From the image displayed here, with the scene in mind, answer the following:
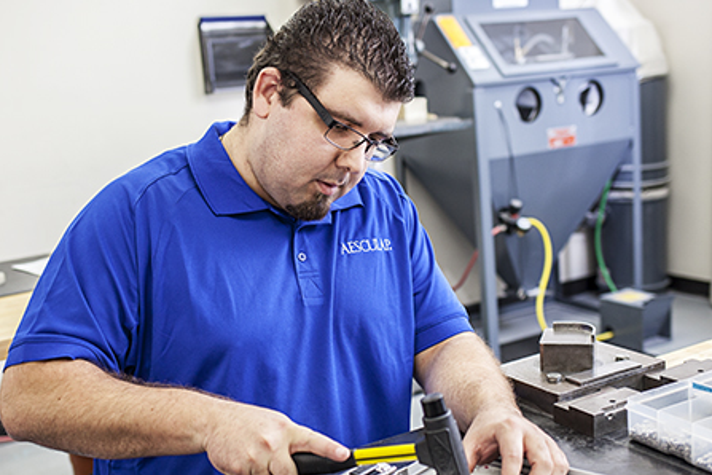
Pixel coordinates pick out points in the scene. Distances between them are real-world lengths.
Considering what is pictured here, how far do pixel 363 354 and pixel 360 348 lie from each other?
13mm

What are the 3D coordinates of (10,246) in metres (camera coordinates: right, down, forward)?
(-1.33, 0.03, 3.02)

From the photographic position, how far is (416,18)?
11.5ft

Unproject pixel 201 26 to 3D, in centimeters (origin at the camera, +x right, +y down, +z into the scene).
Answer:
(-63, -86, 327)

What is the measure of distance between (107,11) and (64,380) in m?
2.36

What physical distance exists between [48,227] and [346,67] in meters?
2.26

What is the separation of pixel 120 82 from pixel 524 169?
168 cm

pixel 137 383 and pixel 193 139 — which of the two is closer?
pixel 137 383

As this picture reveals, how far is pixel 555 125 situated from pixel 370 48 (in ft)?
7.63

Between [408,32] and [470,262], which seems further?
[470,262]

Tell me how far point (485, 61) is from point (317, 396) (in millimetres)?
2244

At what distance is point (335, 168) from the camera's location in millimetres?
1219

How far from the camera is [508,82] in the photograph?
318cm

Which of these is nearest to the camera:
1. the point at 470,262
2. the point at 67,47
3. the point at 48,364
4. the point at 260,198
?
the point at 48,364

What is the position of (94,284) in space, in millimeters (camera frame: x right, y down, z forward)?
(-377, 68, 1133)

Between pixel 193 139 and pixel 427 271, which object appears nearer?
pixel 427 271

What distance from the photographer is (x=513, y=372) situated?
1.26 metres

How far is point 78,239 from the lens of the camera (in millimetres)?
1155

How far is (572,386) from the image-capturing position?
1.17 m

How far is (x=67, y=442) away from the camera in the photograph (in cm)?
105

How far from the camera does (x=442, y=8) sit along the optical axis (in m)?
3.48

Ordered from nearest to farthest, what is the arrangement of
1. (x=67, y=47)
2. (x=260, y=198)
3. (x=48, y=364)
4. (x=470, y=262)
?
(x=48, y=364) < (x=260, y=198) < (x=67, y=47) < (x=470, y=262)

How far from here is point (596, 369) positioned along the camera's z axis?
4.02 feet
